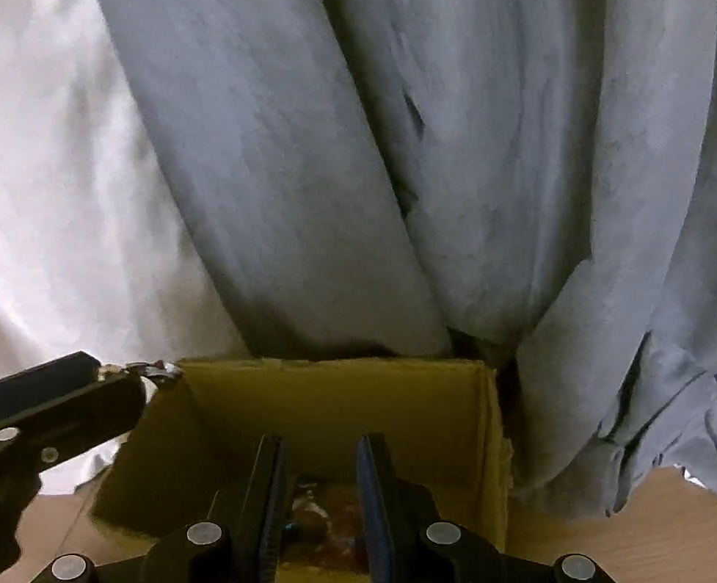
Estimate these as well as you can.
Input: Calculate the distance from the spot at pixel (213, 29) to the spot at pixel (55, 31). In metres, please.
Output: 0.120 m.
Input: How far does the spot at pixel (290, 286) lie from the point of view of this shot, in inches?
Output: 11.5 in.
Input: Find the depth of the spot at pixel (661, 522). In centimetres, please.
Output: 28.6 cm.
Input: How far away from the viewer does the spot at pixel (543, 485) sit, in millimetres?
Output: 295 mm.
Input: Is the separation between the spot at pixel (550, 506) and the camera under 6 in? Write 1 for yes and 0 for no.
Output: 0
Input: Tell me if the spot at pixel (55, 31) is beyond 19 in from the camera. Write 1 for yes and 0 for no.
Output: 0
